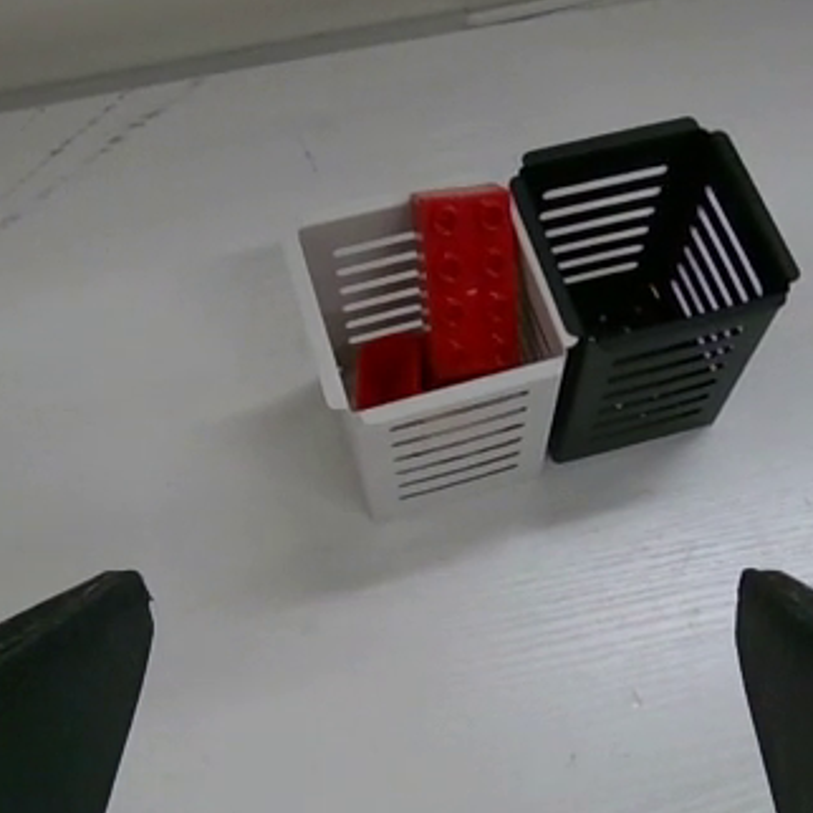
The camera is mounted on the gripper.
Is it the white container at (x=470, y=438) or the black container at (x=665, y=261) that is farther from the gripper's fingertips?

black container

Hey, in this wrist-cam shot, is the white container at (x=470, y=438) down or up from the red lego at (x=463, y=228)?

down

Taking the black container at (x=665, y=261) as the reference point, is the red lego at (x=463, y=228) to the right or to the left in the picture?

left

